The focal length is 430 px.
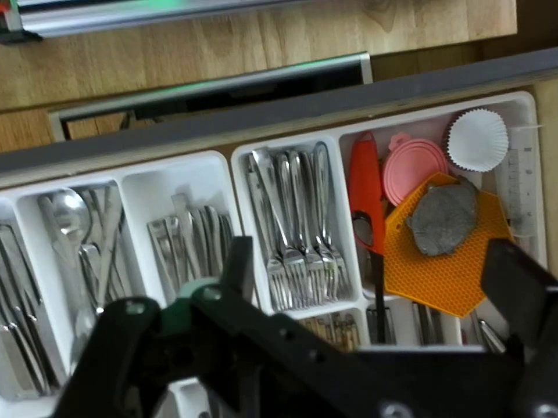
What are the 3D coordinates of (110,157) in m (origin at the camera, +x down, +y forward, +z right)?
(-0.052, 0.435, -0.170)

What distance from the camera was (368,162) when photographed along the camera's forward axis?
0.51 m

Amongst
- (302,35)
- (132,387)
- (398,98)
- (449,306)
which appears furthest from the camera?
(449,306)

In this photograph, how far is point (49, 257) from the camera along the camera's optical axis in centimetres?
51.9

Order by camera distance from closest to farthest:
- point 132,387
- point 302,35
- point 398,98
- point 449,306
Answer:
1. point 132,387
2. point 398,98
3. point 302,35
4. point 449,306

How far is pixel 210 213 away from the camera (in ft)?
1.76

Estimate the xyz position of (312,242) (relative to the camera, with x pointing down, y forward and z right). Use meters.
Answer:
(0.043, 0.541, 0.043)

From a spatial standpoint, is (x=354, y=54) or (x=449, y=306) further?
(x=449, y=306)

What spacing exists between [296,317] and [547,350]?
0.46 metres

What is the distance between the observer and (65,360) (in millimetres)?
518

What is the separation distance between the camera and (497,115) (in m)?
0.50

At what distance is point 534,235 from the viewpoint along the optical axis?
54.1 centimetres

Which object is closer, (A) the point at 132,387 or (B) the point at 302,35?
(A) the point at 132,387

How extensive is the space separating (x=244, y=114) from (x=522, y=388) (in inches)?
14.79

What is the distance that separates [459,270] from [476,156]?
0.14 meters

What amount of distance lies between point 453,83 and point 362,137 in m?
0.12

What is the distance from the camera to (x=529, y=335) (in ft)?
0.42

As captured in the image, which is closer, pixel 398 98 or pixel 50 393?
pixel 398 98

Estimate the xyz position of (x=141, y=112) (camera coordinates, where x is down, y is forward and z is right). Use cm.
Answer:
(-10.1, 45.2, -14.4)

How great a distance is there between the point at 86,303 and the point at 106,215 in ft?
0.37

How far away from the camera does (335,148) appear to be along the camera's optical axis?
49.5 centimetres

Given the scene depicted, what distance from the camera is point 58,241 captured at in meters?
0.52

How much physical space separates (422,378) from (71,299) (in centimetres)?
53.5
